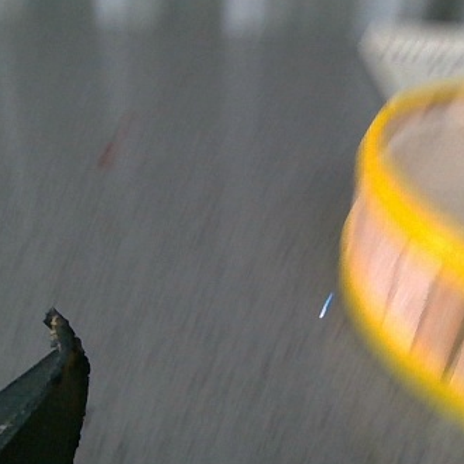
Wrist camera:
how much do we shift the wrist sideways to center the fingers on the steamer basket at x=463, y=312 -> right 0.058 m
remaining end effector advance to the steamer basket? -> approx. 0.074 m
